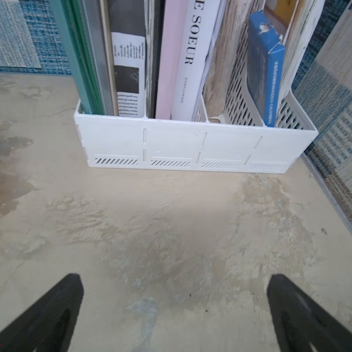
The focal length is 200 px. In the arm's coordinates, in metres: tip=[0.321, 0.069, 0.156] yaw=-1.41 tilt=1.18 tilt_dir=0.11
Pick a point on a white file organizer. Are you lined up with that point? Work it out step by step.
White file organizer: at (195, 145)
Spot straight below the gripper: (156, 325)
Gap right in the picture: about 0.038 m
Gap up in the picture: about 0.190 m
Picture right, in the arm's axes = (cos(yaw), sin(yaw)) = (cos(-1.41), sin(-1.41)) = (0.160, -0.987)
Picture up, in the arm's axes = (-sin(yaw), cos(yaw)) = (0.987, 0.160)
Move = gap right * picture right + gap up * picture up = 0.038 * (0.160, -0.987) + 0.190 * (0.987, 0.160) = (0.194, -0.007) m
Target = tip + move = (0.321, 0.069) + (0.194, -0.007) = (0.515, 0.062) m
Distance to move = sqrt(0.194^2 + (-0.007)^2) = 0.194 m
Lined up (within 0.02 m)? 0.194 >= 0.02, so no
